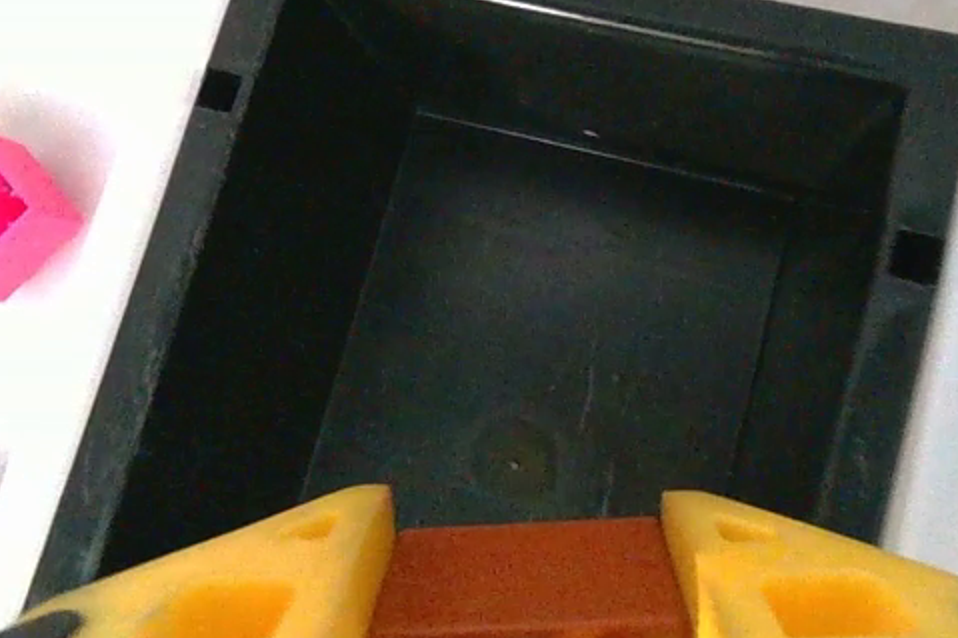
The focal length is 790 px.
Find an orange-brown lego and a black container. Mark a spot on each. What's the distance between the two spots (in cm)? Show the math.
Orange-brown lego: at (563, 613), depth ≈ 7.5 cm
Black container: at (527, 239), depth ≈ 19.7 cm
Gap across the image ≈ 3.5 cm
Depth gap = 19.7 − 7.5 = 12.2 cm
Distance = √(gap across the image² + depth gap²) = √(3.5² + 12.2²) = 12.7 cm
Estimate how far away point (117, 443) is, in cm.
12.4
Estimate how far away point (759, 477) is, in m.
0.152
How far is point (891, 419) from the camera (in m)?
0.109
